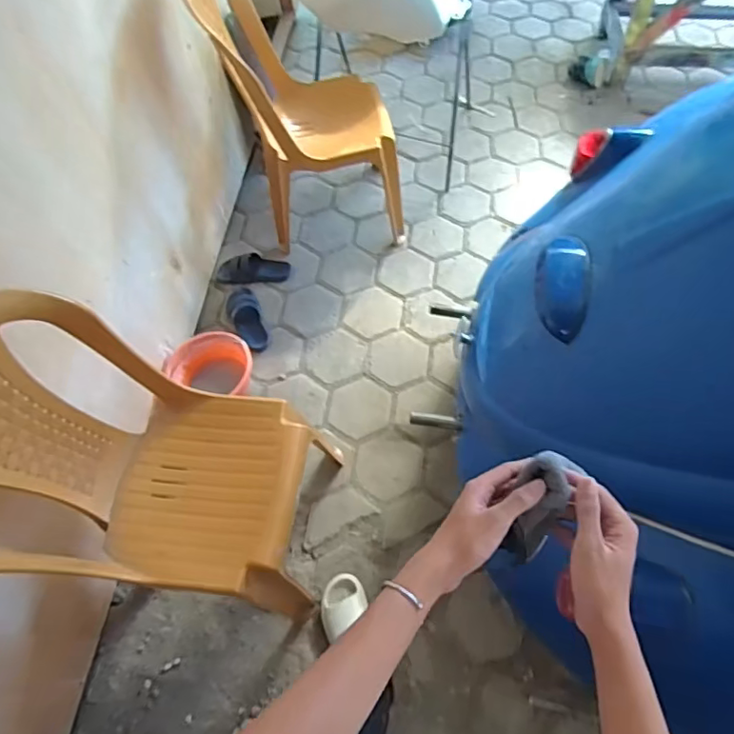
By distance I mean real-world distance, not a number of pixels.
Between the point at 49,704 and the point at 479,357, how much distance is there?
1211 mm

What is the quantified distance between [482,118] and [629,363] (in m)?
1.53

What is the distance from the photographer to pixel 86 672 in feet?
4.61

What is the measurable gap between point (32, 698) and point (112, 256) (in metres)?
0.96

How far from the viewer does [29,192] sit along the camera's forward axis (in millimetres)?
1065

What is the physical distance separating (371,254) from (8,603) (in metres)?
1.33

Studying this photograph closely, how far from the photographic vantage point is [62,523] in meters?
1.13

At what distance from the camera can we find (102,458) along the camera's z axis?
1.20 meters

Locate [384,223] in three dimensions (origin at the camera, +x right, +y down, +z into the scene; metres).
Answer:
(0.067, -0.524, 1.953)

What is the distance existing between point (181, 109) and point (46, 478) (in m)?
1.05

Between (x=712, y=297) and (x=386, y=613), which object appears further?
(x=712, y=297)

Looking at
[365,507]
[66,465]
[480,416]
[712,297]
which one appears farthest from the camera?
[365,507]

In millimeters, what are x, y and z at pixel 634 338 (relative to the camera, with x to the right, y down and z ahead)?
(506, -54, 978)

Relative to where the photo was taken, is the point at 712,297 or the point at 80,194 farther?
the point at 80,194

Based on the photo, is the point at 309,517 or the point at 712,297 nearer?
the point at 712,297

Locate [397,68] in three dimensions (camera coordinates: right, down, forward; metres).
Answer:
(0.138, -1.325, 2.332)

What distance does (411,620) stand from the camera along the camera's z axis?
48.1 centimetres

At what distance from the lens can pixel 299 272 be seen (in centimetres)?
189.1

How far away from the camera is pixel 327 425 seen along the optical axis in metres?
1.66

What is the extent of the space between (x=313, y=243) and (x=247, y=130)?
47.3 cm

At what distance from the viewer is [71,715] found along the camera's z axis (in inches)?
54.27

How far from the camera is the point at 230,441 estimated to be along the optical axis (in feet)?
4.04

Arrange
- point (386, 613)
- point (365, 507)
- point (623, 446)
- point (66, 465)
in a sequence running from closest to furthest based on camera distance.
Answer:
point (386, 613) < point (623, 446) < point (66, 465) < point (365, 507)
